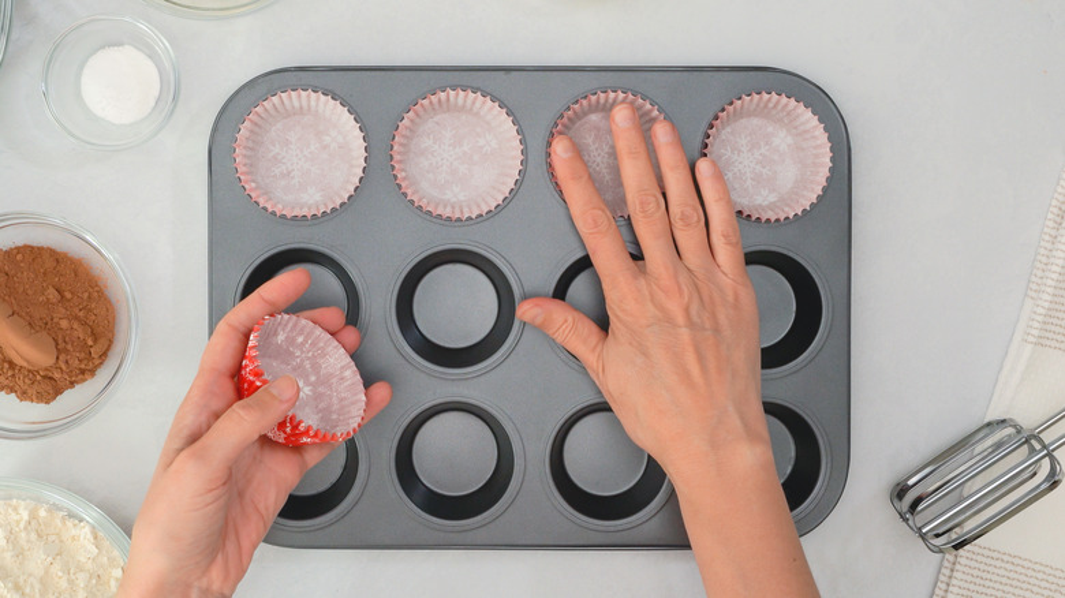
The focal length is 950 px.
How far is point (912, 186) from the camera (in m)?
0.545
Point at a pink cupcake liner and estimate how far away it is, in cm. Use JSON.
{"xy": [456, 154], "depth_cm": 52.4}
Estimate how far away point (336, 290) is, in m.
0.527
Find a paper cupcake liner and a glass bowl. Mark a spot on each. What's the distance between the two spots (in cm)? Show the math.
Paper cupcake liner: pixel (299, 153), depth ≈ 52.1 cm
Glass bowl: pixel (71, 81), depth ≈ 53.9 cm
Gap in the image plane ≈ 14.0 cm
Depth gap = 53.9 - 52.1 = 1.8 cm
Total distance = √(gap in the image plane² + depth gap²) = √(14.0² + 1.8²) = 14.1 cm
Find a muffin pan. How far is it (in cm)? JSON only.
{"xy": [466, 335], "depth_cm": 53.6}
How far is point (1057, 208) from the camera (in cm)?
54.4
